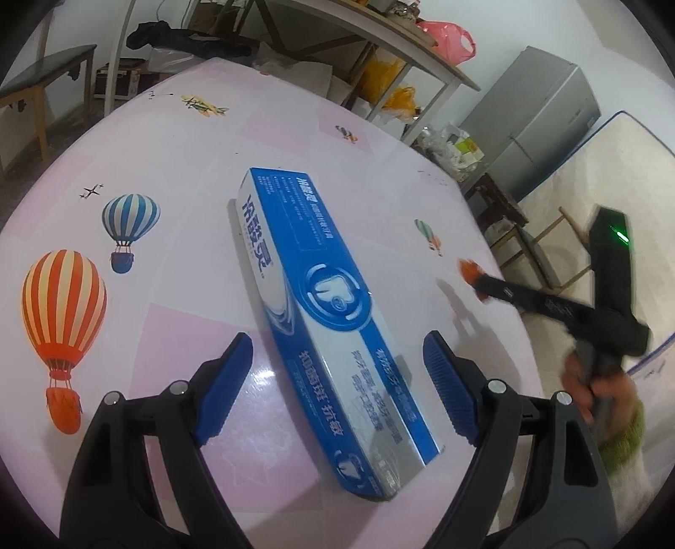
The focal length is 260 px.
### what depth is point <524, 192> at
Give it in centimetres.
156 centimetres

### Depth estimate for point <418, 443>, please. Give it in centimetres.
9 centimetres

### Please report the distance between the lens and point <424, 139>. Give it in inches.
57 inches

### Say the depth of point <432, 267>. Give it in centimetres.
26 centimetres

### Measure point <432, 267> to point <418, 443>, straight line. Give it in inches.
8 inches

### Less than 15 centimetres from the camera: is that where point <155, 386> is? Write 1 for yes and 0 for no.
1

